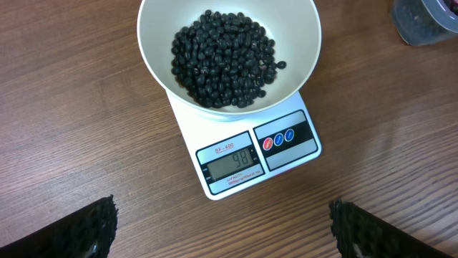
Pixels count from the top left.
Q1. Gripper aimed at the bowl at (288, 18), within 1.6 inches?
A1. no

Q2. from the fingertips, is the display at (236, 161) under 4.5 inches away
A2. no

Q3. How much farther forward along the tool axis is the bowl at (288, 18) than the fingertips?
A3. 8.2 inches

Q4. Under 11 inches from my fingertips to the scale at (244, 149)?
A4. yes

